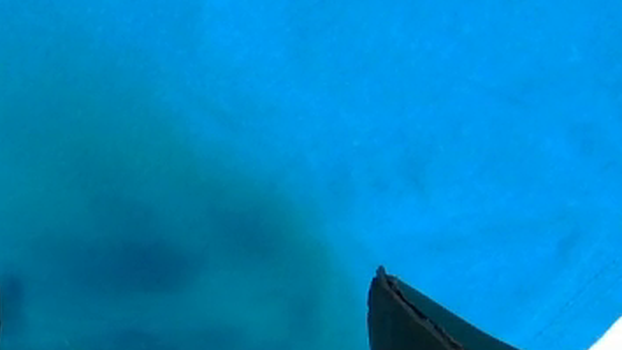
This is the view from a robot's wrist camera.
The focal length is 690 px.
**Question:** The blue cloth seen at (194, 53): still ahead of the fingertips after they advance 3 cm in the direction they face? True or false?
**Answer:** true

